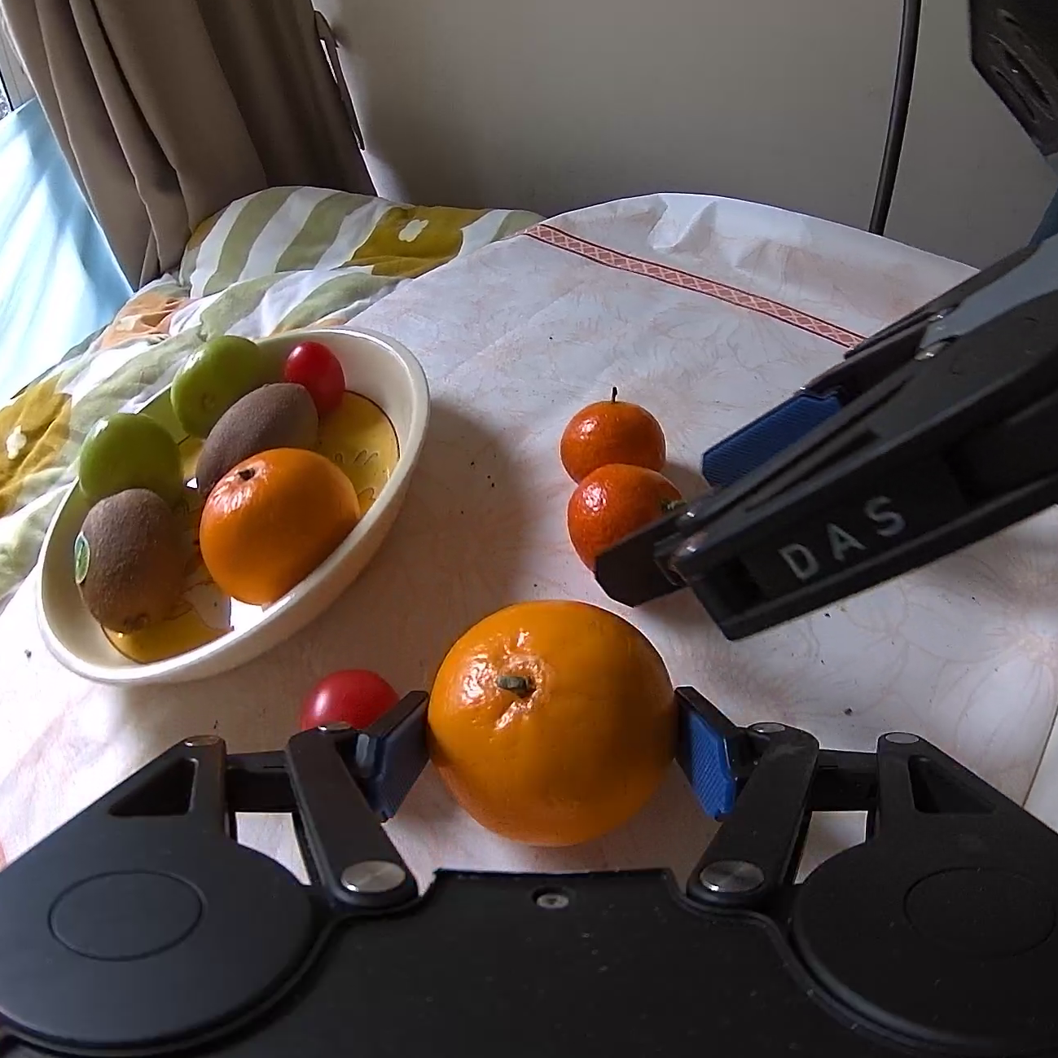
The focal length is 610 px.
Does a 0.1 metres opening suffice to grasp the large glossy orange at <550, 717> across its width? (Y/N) Y
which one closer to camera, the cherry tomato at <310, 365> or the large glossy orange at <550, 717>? large glossy orange
